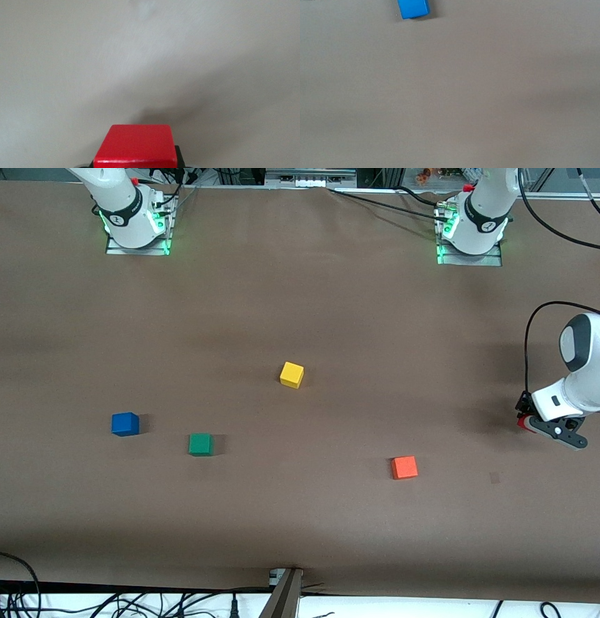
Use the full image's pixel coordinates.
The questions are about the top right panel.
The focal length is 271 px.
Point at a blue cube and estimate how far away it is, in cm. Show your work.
Position in the image: (412, 4)
Opposite edges: (399, 6), (427, 0)
Apparent size = √((427 − 399)² + (6 − 0)²) = 29 px
True size ≈ 5.5 cm
Depth = focal length × true size ÷ apparent size = 271 × 5.5 ÷ 29 = 51.4 cm
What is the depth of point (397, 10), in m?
0.550
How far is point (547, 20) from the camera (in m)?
0.574
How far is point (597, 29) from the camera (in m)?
0.586
